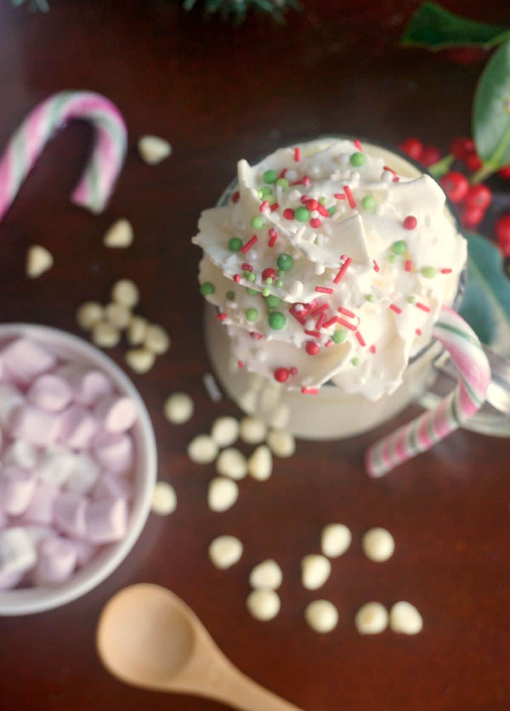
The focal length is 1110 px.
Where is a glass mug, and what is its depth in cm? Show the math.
Position in the image: (331, 398)
Edge pixels: (237, 402), (459, 304)
Apparent size = √((459 - 237)² + (402 - 304)²) = 243 px
Physical size ≈ 8.1 cm
Distance = focal length × physical size / apparent size = 1110 × 8.1 / 243 = 37.0 cm
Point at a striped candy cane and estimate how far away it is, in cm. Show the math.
Position in the image: (447, 406)
Edge pixels: (382, 475), (477, 337)
Apparent size = √((477 - 382)² + (475 - 337)²) = 168 px
Physical size ≈ 5.2 cm
Distance = focal length × physical size / apparent size = 1110 × 5.2 / 168 = 34.4 cm
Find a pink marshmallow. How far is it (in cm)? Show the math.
Position in the image: (35, 425)
Edge pixels: (12, 418), (58, 432)
Apparent size = √((58 - 12)² + (432 - 418)²) = 48 px
Physical size ≈ 1.6 cm
Distance = focal length × physical size / apparent size = 1110 × 1.6 / 48 = 37.0 cm
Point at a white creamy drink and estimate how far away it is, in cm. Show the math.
Position in the image: (327, 283)
Edge pixels: (295, 432), (357, 142)
Apparent size = √((357 - 295)² + (432 - 142)²) = 297 px
Physical size ≈ 8.6 cm
Distance = focal length × physical size / apparent size = 1110 × 8.6 / 297 = 32.1 cm
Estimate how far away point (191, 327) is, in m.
0.40
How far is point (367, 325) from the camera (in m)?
0.32
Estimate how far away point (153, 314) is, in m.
0.40
